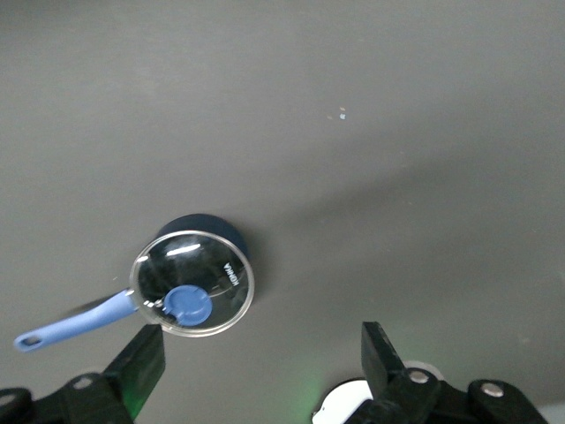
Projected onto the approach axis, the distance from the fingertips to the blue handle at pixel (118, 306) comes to 33.2 centimeters.
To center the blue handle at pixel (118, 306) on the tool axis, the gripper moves 23.7 centimeters left and 10.3 centimeters down.
